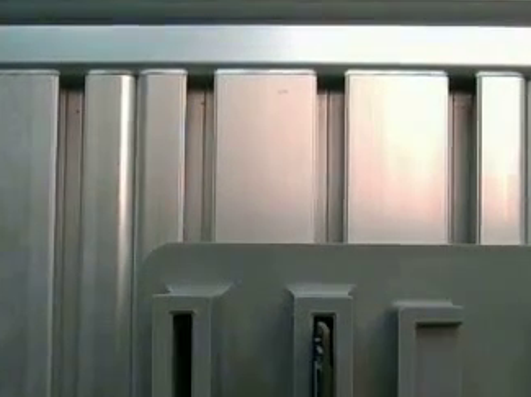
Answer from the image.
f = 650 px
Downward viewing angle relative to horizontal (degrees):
83°
